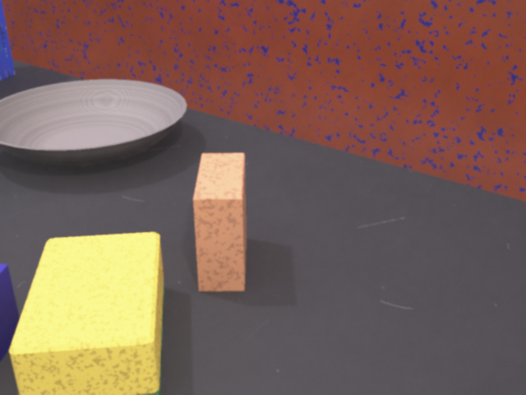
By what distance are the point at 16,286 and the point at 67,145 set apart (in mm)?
223

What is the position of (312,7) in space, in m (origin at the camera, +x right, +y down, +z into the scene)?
(0.055, -0.209, 0.727)

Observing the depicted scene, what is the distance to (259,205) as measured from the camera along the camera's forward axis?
1.693 ft

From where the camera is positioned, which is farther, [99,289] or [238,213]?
[238,213]

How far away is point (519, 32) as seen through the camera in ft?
1.977

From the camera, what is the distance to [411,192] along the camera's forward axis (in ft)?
1.753

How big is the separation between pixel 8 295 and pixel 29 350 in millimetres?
67

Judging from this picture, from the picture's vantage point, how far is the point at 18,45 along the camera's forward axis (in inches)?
43.45

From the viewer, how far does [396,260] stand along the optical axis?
44.5 cm

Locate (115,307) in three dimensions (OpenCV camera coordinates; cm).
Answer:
(-7.4, 5.5, 33.3)

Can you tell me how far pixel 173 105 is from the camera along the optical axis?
2.096ft

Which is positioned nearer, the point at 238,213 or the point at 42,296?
the point at 42,296

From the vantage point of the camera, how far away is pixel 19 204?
52.0 centimetres

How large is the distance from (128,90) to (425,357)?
43.9 centimetres

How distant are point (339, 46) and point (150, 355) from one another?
1.622 ft

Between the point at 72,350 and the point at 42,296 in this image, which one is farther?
the point at 42,296

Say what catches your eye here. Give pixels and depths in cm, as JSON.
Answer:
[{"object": "box", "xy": [220, 222], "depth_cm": 39.1}, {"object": "sponge", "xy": [93, 318], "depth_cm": 32.5}]

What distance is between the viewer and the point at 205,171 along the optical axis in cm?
41.5
